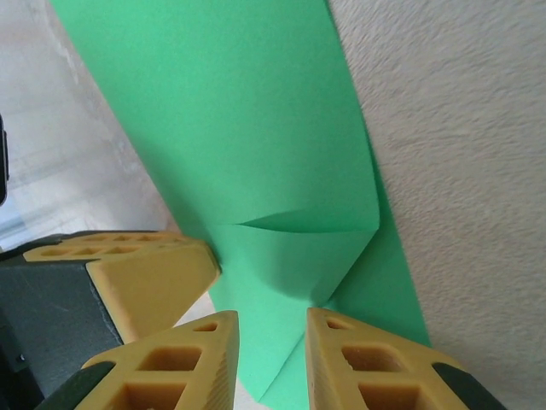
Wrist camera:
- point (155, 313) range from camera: 0.109 m
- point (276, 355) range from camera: 0.131 m
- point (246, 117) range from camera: 0.087 m
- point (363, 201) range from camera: 0.073 m
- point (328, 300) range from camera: 0.094 m
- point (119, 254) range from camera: 0.113 m
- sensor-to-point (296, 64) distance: 0.070 m
